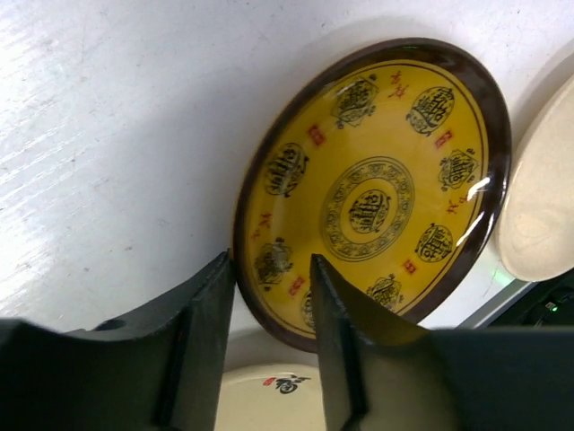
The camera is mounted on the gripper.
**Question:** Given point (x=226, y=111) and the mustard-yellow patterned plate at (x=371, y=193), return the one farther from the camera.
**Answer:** the mustard-yellow patterned plate at (x=371, y=193)

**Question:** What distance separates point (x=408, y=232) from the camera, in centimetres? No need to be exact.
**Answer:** 18 centimetres

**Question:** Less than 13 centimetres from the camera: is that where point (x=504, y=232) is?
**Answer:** no

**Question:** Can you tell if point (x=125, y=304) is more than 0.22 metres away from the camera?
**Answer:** no

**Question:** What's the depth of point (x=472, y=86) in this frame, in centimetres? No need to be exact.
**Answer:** 15 centimetres

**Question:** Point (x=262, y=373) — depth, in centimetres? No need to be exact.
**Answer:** 18 centimetres

